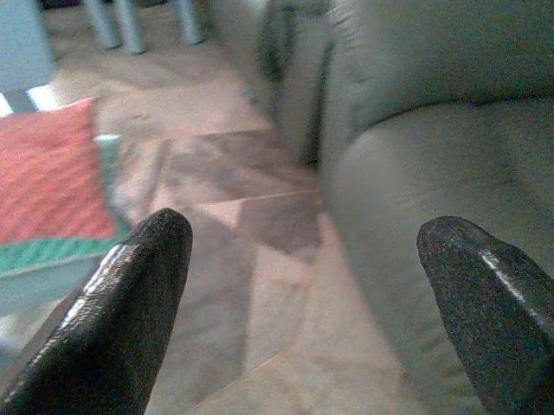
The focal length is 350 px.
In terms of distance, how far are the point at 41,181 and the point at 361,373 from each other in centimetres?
69.0

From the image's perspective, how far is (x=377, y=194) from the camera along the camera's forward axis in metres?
0.535

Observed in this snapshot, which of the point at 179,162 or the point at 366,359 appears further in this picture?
the point at 179,162

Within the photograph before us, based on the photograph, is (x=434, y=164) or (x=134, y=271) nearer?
(x=134, y=271)

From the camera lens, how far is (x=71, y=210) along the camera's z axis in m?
0.484

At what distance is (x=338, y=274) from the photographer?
882 mm

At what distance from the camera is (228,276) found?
87.9 cm

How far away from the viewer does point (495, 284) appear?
6.8 centimetres

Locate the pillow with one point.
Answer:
[48, 169]

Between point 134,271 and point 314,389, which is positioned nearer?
point 134,271

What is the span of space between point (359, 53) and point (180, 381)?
70.8 centimetres

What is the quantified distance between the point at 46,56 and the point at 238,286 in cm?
59.8

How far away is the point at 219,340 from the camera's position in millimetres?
782

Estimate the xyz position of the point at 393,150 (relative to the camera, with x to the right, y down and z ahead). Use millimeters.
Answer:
(175, -76, 533)

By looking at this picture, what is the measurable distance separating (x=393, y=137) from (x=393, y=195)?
0.311 ft

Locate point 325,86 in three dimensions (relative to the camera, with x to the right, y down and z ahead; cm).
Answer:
(10.5, -25.2, 78.0)

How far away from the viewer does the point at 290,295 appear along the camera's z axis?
33.44 inches

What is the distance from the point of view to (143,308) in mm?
68
